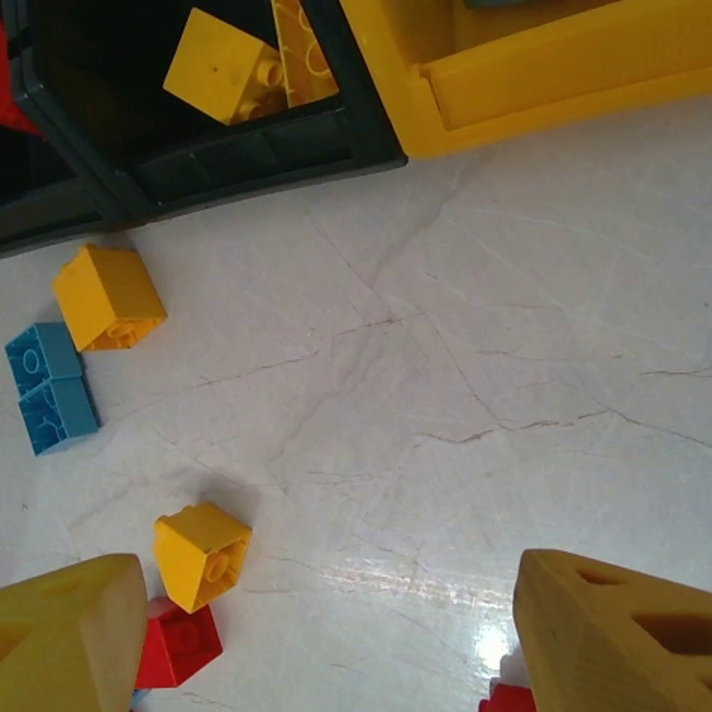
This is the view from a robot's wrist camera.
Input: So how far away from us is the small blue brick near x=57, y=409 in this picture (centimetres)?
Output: Roughly 30.1 cm from the viewpoint.
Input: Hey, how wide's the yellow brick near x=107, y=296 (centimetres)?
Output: Somewhere near 4.4 cm.
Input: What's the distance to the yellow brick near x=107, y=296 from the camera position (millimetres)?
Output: Somewhere near 264 mm.
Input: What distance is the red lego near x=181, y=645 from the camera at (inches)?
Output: The camera is 10.6 in from the red lego near x=181, y=645.
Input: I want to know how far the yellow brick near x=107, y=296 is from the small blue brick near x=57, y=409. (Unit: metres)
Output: Approximately 0.076 m.
